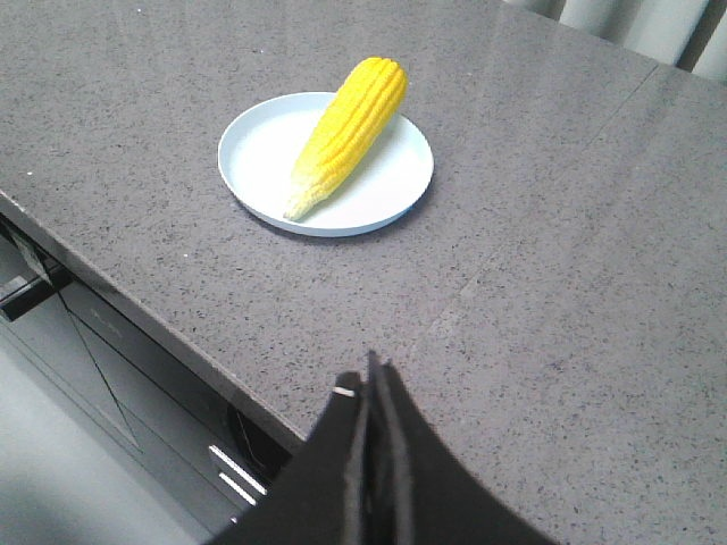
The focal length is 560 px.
When the point at (225, 127) and the point at (193, 49) are compared by distance to the camera, the closer is the point at (225, 127).
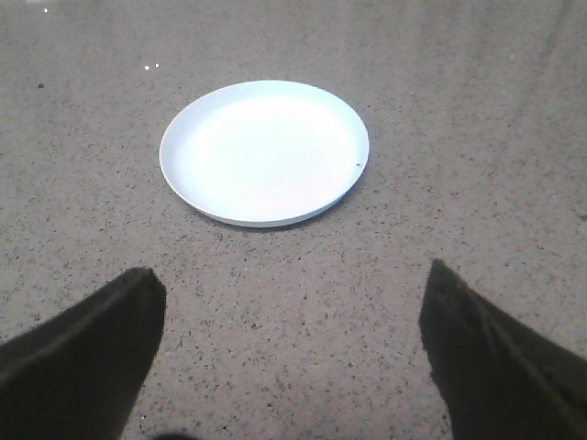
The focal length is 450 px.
When the point at (453, 217) and the point at (43, 424) are compared by distance to the camera, the closer is the point at (43, 424).
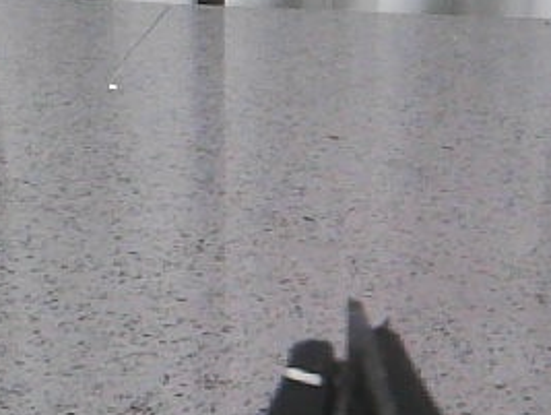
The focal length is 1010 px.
When the point at (69, 308) and the point at (54, 228) are compared by distance to the camera, the closer is the point at (69, 308).
